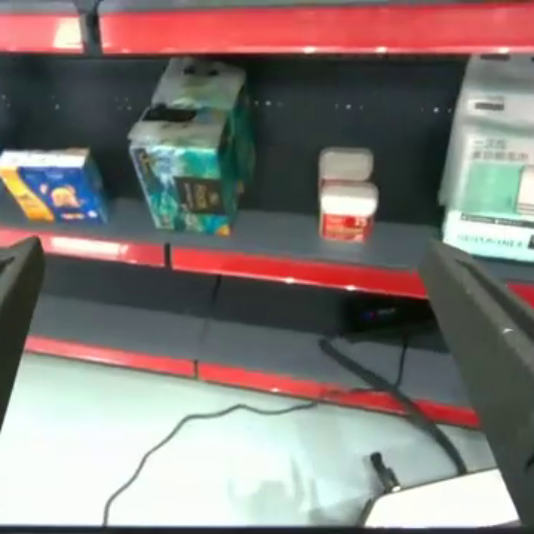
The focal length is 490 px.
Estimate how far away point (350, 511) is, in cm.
102.3
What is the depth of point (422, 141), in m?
0.83
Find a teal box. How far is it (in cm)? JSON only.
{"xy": [180, 140], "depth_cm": 68.6}
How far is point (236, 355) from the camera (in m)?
1.04
